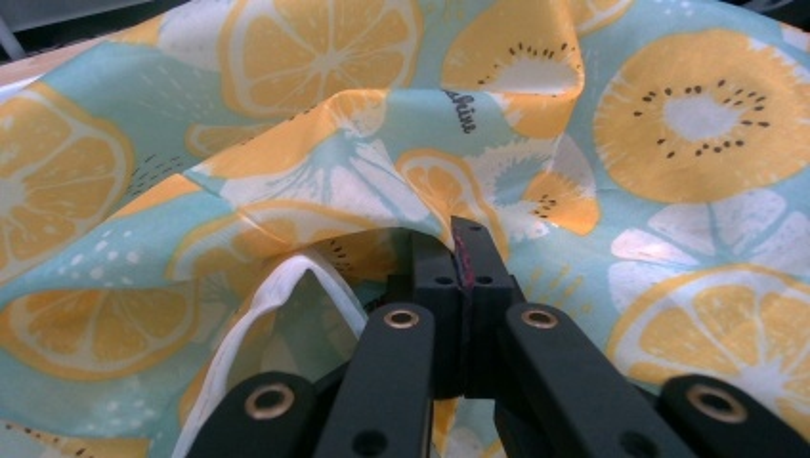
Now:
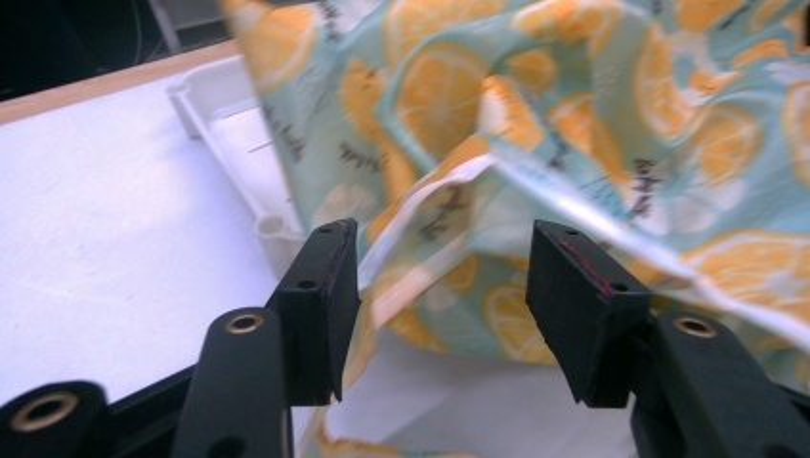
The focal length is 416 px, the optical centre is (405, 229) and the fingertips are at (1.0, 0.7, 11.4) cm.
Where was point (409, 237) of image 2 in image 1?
[160, 363]
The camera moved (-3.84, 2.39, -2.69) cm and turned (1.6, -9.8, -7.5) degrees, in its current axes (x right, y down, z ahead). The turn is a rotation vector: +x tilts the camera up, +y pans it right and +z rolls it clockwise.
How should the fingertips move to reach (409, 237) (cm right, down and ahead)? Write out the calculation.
In image 1: (160, 363)
Lens distortion: small
With the camera's turn undone = (160, 363) rotated by (-1.6, 9.8, 7.5) degrees = (232, 338)
Disparity in x = 232 - 409 = -177 px
Pixels from centre = 232 - 405 = -173 px
Depth = (focal length * move right - pixels from centre * move ahead) / disparity = (416 * (-3.84) - (-173) * (-2.69)) / (-177) = (-1597.44 - 465.37) / (-177) = -2062.81 / (-177) = 11.7 cm
Right of the camera = (x - centre x) * depth / focal length = (409 - 405) * 11.7 / 416 = 0.1 cm
Down from the camera = (y - centre y) * depth / focal length = (237 - 229) * 11.7 / 416 = 0.2 cm
From the fingertips = (right, down, depth) - fingertips = (0.1, 0.2, 11.7) - (1.0, 0.7, 11.4) = (-0.9, -0.5, 0.3) cm
Would the fingertips close on that exact spot? yes
